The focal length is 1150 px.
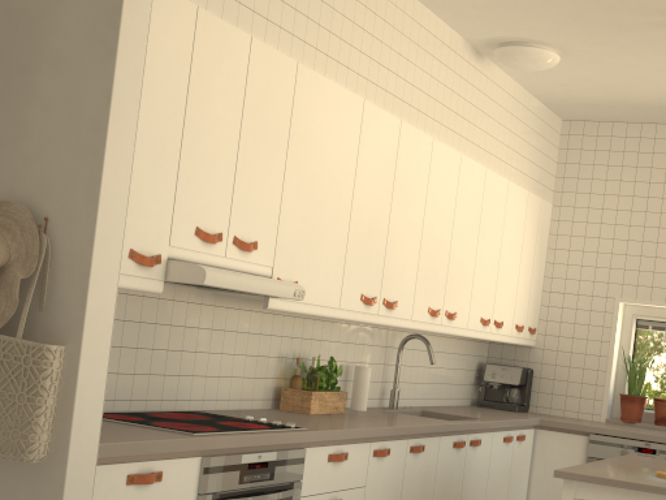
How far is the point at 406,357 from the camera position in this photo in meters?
6.52

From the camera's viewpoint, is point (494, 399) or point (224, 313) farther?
point (494, 399)

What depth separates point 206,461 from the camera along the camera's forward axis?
12.2 ft

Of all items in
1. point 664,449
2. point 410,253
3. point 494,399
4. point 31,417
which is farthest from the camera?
point 494,399

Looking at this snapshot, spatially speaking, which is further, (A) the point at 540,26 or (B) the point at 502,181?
(B) the point at 502,181

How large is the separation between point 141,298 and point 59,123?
1224 mm

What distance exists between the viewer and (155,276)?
3.81 metres

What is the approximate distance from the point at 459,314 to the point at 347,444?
1805 millimetres

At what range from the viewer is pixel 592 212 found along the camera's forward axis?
755 cm

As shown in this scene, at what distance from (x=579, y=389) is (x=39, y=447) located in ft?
16.5

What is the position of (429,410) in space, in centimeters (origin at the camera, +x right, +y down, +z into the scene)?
(54, 90, 644)

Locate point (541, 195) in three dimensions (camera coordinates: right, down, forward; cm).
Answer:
(136, -35, 746)

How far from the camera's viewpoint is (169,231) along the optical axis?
3863mm

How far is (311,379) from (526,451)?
2.18 m

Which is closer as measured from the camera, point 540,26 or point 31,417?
point 31,417

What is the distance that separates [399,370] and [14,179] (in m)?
3.34

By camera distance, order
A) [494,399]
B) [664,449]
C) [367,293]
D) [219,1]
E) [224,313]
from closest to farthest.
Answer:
[219,1] → [224,313] → [367,293] → [664,449] → [494,399]

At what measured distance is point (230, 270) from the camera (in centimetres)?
422

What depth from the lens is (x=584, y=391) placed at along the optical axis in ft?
24.4

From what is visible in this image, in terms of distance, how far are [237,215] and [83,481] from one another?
1367 millimetres

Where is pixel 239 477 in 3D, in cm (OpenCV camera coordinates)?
(-32, 77, 390)

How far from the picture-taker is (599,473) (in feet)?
15.1

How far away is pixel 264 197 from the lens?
14.4 ft
